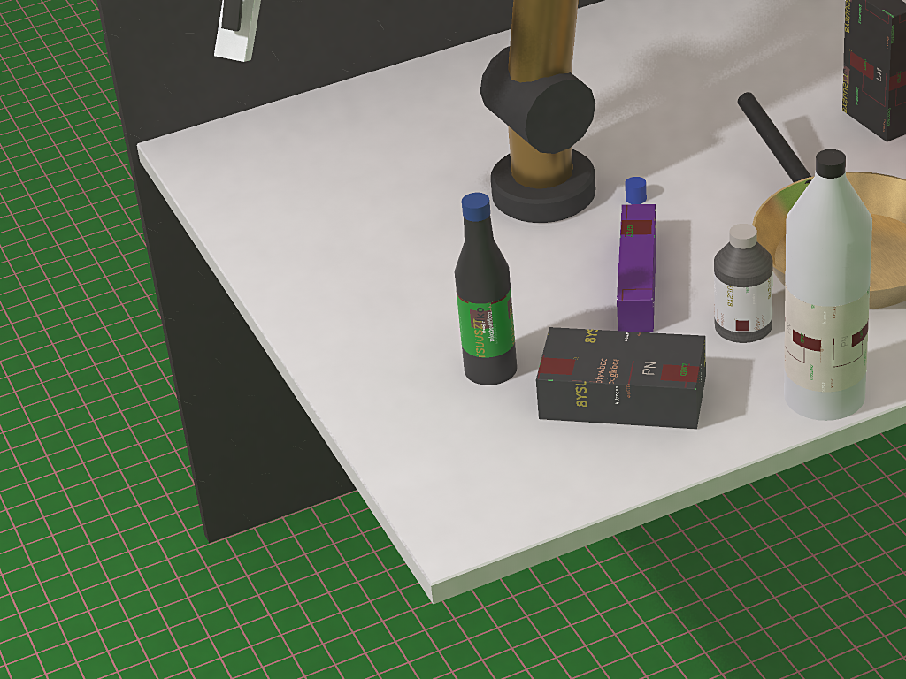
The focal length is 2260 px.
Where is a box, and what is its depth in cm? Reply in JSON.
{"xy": [637, 268], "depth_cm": 260.7}
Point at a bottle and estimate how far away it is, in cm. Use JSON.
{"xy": [827, 294], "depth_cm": 233.7}
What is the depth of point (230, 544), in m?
3.42
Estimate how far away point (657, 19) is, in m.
3.14
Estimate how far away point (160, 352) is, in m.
3.81
